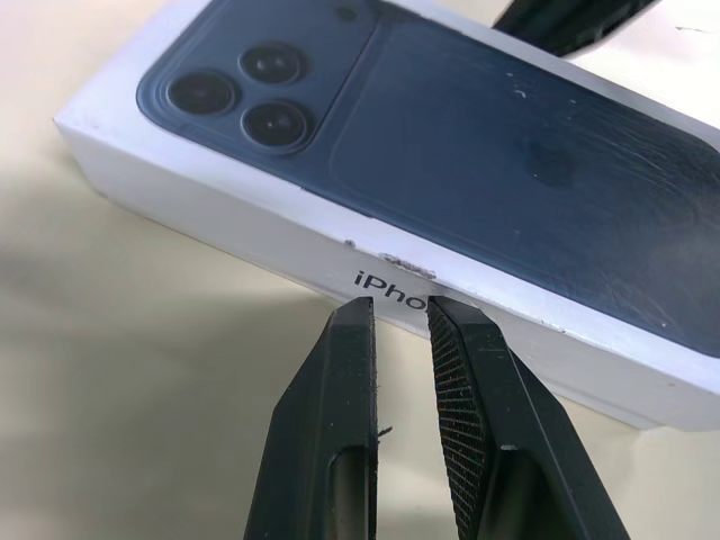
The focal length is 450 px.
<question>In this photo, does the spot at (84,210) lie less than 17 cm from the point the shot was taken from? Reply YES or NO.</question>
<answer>YES</answer>
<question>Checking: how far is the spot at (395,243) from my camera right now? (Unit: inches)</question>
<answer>roughly 3.7 in</answer>
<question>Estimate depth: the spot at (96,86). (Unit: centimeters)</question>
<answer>roughly 9.9 cm</answer>
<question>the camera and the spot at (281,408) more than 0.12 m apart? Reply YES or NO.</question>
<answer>NO</answer>
